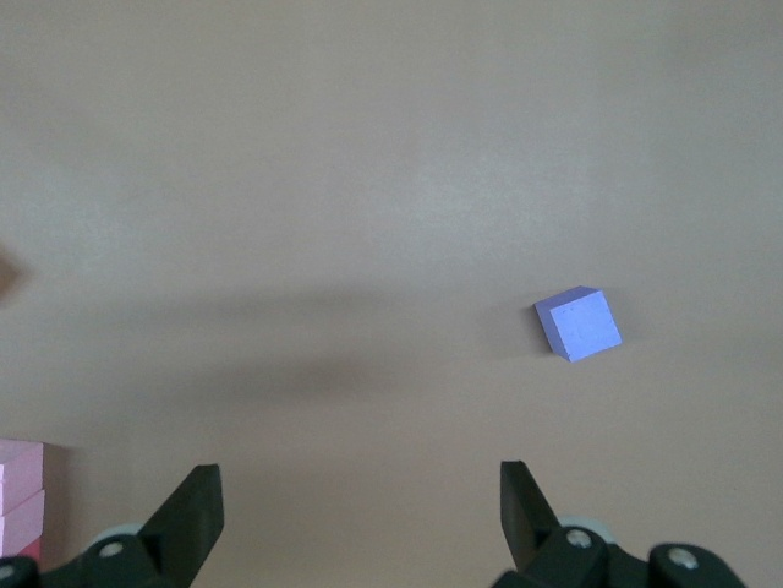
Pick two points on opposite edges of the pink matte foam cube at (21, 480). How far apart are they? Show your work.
Real span ≈ 6.9 cm
Edge pixels: (21, 441), (21, 502)
Span in pixels = 502 - 441 = 61 px
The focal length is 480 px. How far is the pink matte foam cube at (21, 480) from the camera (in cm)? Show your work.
Distance = focal length * real span / span in pixels = 480 * 6.9 / 61 = 54.3 cm
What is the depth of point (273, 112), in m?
0.531
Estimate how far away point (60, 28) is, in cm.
52.6
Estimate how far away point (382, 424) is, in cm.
56.6
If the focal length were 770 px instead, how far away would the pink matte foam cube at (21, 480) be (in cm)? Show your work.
Distance = focal length * real span / span in pixels = 770 * 6.9 / 61 = 87.1 cm
